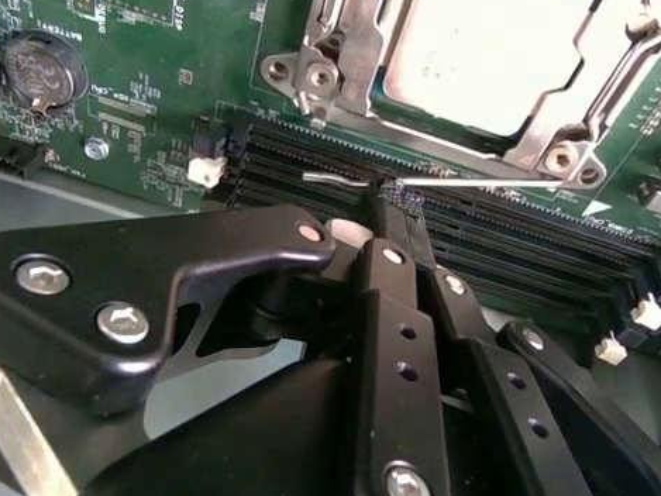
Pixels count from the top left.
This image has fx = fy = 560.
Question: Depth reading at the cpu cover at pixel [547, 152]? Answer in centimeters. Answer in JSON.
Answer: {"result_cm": 15.0}

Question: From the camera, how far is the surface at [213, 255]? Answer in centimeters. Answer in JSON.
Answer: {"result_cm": 9.4}

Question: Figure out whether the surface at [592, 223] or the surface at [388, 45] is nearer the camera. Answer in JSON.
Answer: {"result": "surface at [388, 45]"}

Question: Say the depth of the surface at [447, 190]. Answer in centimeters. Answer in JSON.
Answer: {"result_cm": 17.0}

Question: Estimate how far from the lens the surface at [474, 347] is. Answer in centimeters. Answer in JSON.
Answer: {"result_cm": 10.0}

